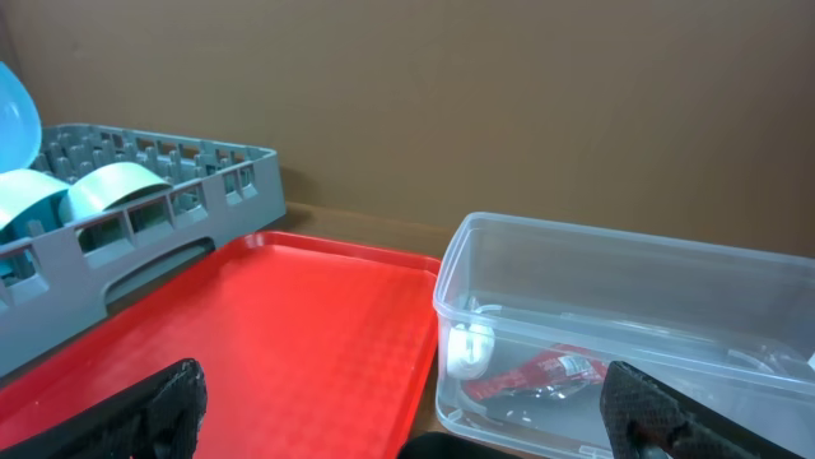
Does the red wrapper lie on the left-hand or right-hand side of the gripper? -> right
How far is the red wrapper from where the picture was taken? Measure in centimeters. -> 29.2
